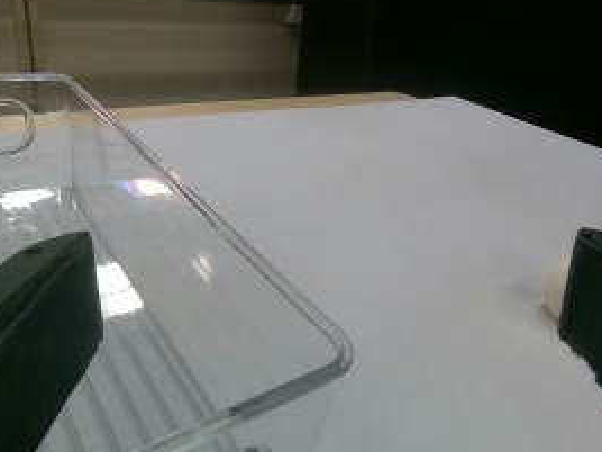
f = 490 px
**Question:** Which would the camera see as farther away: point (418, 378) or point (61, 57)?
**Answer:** point (61, 57)

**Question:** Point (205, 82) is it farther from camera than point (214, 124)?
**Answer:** yes

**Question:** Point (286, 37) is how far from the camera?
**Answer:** 1840 mm

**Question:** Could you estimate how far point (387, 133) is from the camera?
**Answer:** 508 mm

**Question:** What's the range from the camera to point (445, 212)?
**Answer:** 365 mm

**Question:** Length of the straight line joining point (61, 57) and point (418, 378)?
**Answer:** 1485 mm

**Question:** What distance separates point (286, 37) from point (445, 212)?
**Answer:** 1644 mm

